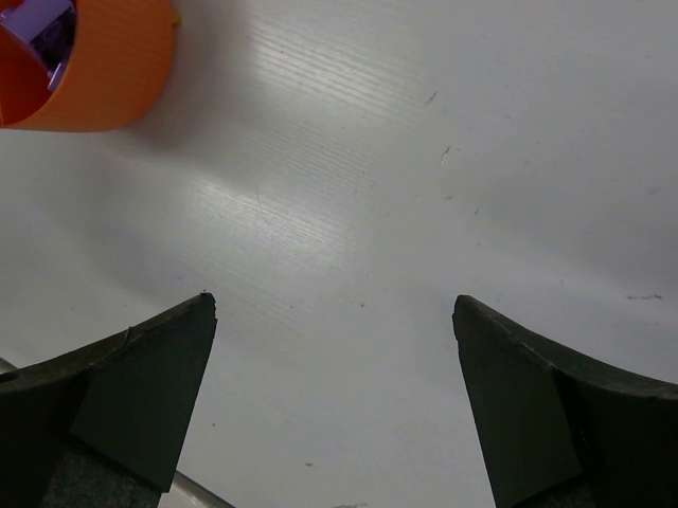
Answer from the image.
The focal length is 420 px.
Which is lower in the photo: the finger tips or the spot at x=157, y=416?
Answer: The spot at x=157, y=416.
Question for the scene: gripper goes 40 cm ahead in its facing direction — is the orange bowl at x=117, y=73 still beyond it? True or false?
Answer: False.
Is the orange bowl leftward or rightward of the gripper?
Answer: Left.
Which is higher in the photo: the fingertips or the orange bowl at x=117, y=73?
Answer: The orange bowl at x=117, y=73.
